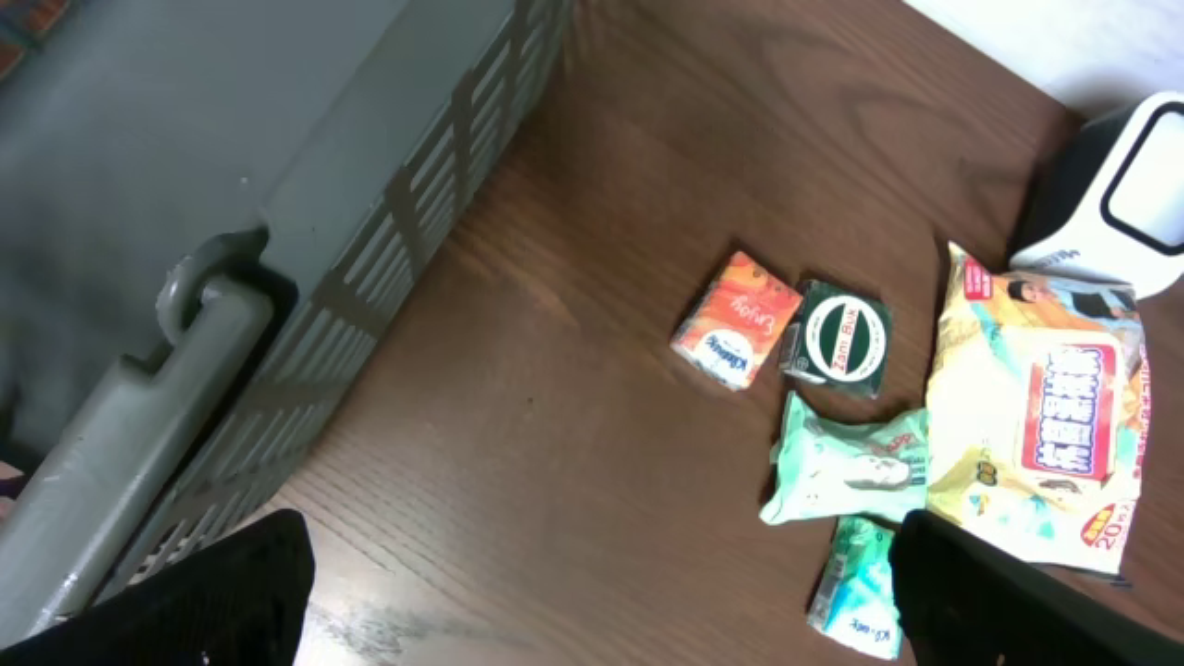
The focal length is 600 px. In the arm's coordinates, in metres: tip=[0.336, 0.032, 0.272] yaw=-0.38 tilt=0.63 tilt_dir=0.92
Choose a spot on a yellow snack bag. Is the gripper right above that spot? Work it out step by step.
Yellow snack bag: at (1038, 396)
Going straight down, the gripper lands at: (506, 457)
Offset right in the picture ≈ 0.329 m
Offset up in the picture ≈ 0.039 m
Picture right, in the arm's axes = (cos(yaw), sin(yaw)) = (cos(-0.38), sin(-0.38)) = (0.929, -0.371)
Picture up, in the arm's axes = (-sin(yaw), cos(yaw)) = (0.371, 0.929)
Move = offset right × picture right + offset up × picture up = 0.329 × (0.929, -0.371) + 0.039 × (0.371, 0.929) = (0.320, -0.086) m
Target = tip + move = (0.336, 0.032) + (0.320, -0.086) = (0.656, -0.054) m
Length of the move = √(0.320² + (-0.086)²) = 0.331 m
Lined up (within 0.02 m)? 0.331 ≥ 0.02, so no
